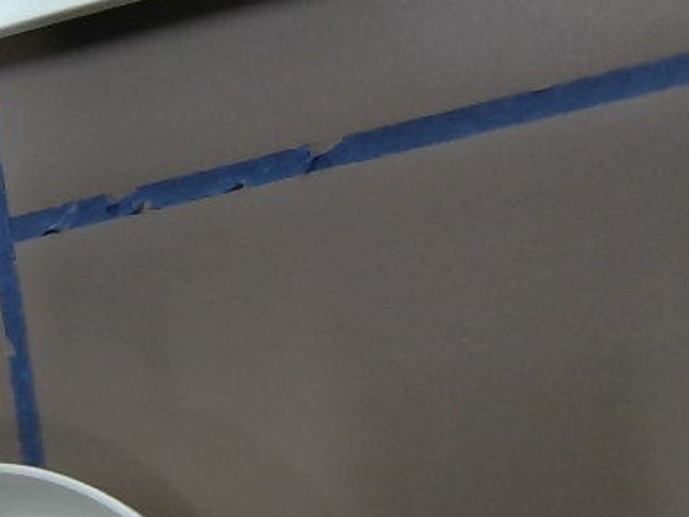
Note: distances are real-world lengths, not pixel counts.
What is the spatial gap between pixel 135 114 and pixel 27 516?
153 millimetres

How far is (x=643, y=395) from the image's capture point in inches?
10.19

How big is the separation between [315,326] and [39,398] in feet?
0.367

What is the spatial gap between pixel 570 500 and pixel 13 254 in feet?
0.725

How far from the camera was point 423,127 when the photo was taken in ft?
0.917

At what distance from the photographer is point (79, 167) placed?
0.309 m

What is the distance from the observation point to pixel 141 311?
300 mm

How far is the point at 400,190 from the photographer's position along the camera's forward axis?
0.280m

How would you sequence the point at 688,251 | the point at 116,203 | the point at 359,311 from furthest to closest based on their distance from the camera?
the point at 116,203 → the point at 359,311 → the point at 688,251

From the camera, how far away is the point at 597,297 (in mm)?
264

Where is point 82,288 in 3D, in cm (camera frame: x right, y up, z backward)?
(-9.8, -1.1, -30.6)

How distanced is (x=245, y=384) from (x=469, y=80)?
0.130 m

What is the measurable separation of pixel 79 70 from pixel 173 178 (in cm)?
5.7

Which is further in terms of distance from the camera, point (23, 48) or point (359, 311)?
point (23, 48)

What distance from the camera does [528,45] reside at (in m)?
0.273

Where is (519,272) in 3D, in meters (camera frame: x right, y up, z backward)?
(0.057, -0.005, -0.270)

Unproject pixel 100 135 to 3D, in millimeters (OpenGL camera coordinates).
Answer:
(-91, 46, -307)

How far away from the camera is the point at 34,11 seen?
30.6cm

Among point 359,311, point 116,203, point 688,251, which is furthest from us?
point 116,203

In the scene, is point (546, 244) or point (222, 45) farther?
point (222, 45)

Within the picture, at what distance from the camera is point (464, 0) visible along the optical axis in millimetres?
279

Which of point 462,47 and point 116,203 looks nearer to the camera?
point 462,47

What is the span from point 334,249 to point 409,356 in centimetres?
4.5
